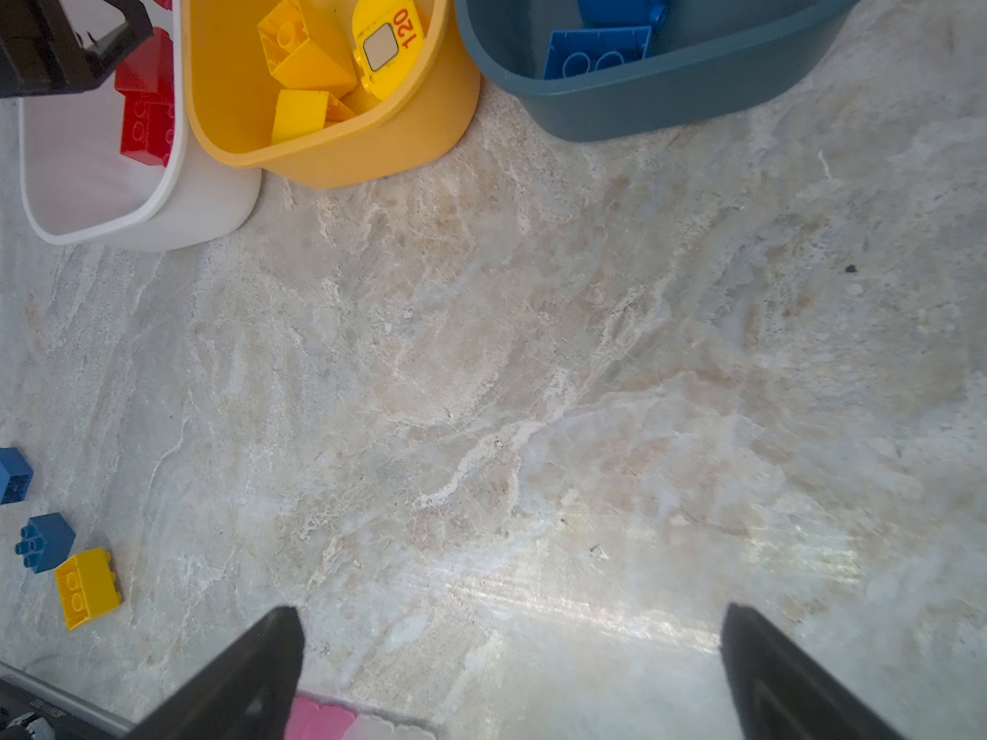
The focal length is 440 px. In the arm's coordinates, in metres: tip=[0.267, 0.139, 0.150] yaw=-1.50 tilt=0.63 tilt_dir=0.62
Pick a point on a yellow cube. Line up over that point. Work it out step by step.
Yellow cube: pixel (91, 597)
Spot straight below the gripper: (604, 501)
Offset right in the picture ≈ -0.392 m
Offset up in the picture ≈ -0.093 m
Picture right, in the arm's axes = (cos(yaw), sin(yaw)) = (cos(-1.50), sin(-1.50)) = (0.071, -0.997)
Picture up, in the arm's axes = (-sin(yaw), cos(yaw)) = (0.997, 0.071)
Move = offset right × picture right + offset up × picture up = -0.392 × (0.071, -0.997) + (-0.093) × (0.997, 0.071) = (-0.121, 0.384) m
Target = tip + move = (0.267, 0.139) + (-0.121, 0.384) = (0.146, 0.523) m
Distance to move = √((-0.121)² + 0.384²) = 0.403 m
Already lined up (within 0.02 m)? 0.403 ≥ 0.02, so no
